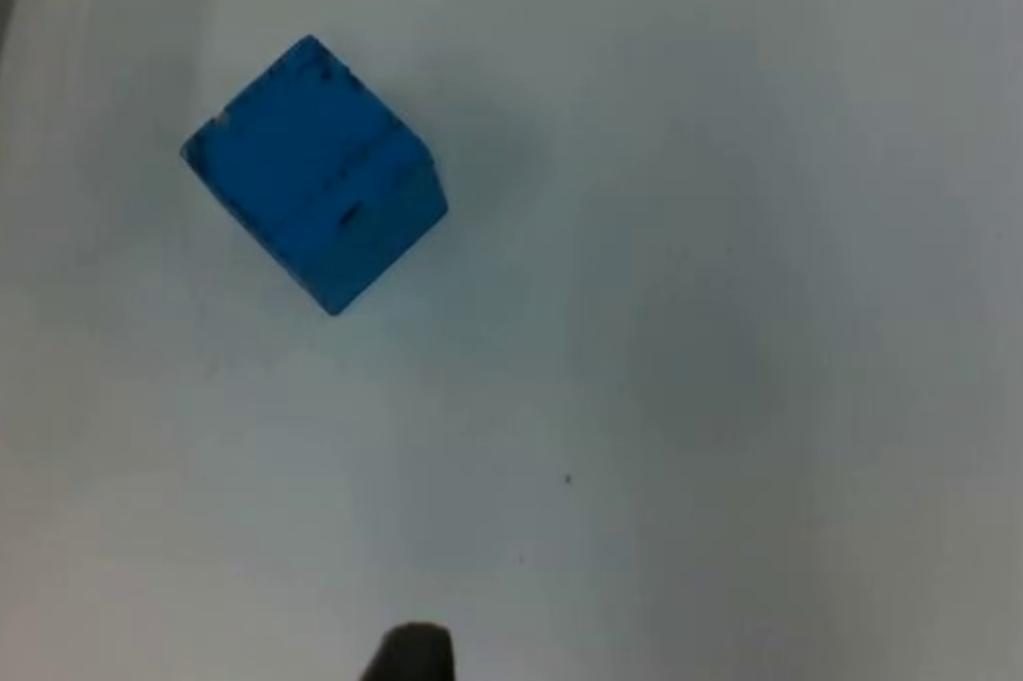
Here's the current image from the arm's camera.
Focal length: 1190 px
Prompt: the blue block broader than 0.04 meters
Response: Yes.

